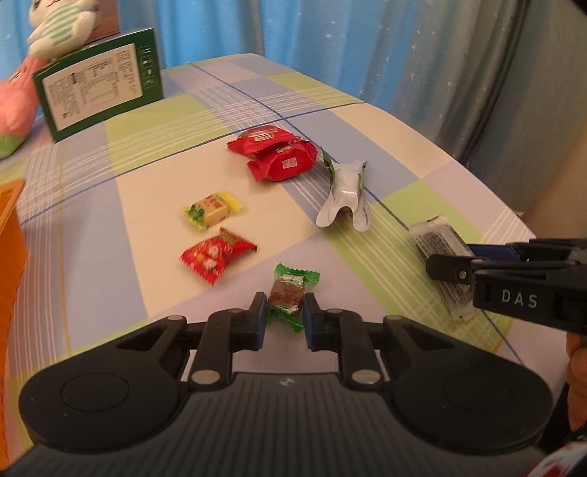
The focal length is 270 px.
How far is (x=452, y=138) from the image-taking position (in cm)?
106.3

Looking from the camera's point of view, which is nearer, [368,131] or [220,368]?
[220,368]

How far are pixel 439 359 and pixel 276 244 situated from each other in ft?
0.523

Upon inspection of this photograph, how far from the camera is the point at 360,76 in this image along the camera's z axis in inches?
32.04

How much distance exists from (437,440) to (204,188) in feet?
0.820

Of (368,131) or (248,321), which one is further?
(368,131)

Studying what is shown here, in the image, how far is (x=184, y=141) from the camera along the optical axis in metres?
0.297

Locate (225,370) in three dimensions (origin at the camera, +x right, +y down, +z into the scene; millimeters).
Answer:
(-16, 36, 63)

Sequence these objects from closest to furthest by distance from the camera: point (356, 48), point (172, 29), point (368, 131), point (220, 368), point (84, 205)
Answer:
point (220, 368) < point (84, 205) < point (368, 131) < point (172, 29) < point (356, 48)

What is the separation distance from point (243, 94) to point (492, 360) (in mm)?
441

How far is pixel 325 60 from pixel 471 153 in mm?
853

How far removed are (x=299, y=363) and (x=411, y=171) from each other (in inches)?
9.56

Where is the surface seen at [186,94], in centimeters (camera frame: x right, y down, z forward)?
(-16.5, -22.8, 39.3)

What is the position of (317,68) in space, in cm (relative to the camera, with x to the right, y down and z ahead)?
(9.6, -50.3, 73.4)

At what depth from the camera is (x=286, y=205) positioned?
0.238 meters

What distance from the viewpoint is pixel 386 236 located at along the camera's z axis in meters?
0.223

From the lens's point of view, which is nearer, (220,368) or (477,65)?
(220,368)

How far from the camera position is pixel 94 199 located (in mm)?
229

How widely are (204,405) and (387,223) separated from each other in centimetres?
21.8

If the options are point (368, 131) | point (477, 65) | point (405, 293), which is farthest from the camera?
point (477, 65)

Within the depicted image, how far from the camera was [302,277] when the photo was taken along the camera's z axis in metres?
0.165

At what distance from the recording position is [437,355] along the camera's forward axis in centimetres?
6.3

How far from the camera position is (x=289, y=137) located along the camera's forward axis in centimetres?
25.3
